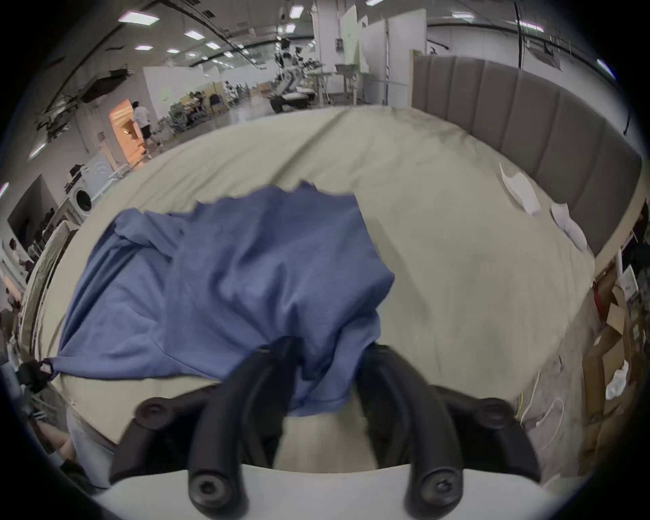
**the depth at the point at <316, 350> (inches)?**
Estimated at 3.8 in.

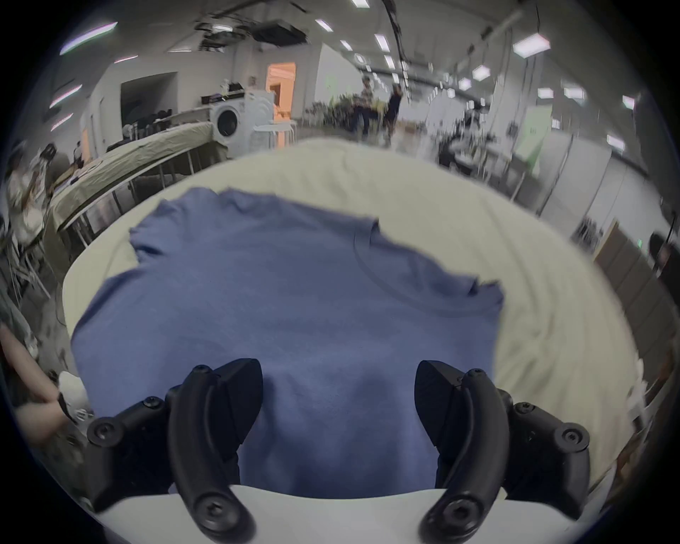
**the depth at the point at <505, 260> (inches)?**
Estimated at 10.1 in.

